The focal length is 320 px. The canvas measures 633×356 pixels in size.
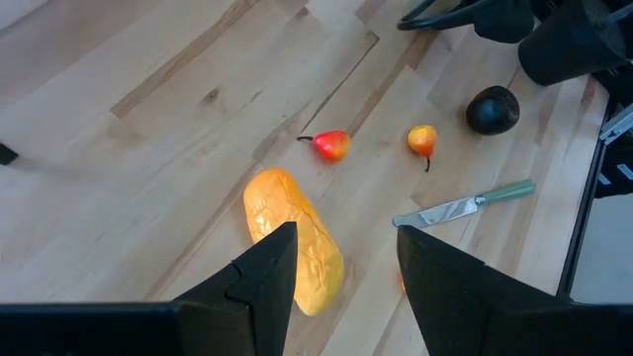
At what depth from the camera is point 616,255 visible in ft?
1.515

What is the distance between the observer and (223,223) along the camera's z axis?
267mm

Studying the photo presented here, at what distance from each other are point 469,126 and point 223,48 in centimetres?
30.1

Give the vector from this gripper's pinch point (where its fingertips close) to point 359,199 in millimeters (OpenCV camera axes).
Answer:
(30, -1, 210)

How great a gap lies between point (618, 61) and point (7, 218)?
63.9cm

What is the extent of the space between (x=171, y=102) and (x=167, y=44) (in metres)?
0.056

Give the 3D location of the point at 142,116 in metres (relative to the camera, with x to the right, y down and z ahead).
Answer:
(-0.146, -0.054, 0.263)

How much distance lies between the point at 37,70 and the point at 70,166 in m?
0.080

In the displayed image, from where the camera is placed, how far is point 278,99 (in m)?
0.312

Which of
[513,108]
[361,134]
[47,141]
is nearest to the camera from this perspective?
[47,141]

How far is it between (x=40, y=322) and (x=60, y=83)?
0.939 feet

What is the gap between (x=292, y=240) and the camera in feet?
0.306

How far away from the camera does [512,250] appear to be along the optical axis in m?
0.378

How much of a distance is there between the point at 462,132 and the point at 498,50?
0.168m

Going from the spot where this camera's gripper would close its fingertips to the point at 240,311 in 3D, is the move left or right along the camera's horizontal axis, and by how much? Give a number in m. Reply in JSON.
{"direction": "left", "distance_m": 0.024}

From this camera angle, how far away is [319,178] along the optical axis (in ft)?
1.013

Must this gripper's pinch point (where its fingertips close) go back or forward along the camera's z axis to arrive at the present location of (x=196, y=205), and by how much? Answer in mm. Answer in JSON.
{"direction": "forward", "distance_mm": 153}

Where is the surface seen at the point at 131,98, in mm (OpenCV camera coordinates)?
(-156, -68, 263)

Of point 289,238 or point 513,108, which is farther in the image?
point 513,108

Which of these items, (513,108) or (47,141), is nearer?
(47,141)

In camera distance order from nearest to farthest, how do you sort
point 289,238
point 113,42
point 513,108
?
point 289,238 → point 113,42 → point 513,108

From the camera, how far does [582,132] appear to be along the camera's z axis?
19.28 inches

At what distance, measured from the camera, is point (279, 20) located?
334mm

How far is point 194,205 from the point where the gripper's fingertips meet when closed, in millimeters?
190

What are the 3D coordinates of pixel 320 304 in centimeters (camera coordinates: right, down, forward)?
(0.1, 9.4, 24.4)

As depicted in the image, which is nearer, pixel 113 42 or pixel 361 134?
pixel 113 42

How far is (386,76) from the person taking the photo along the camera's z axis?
0.369 m
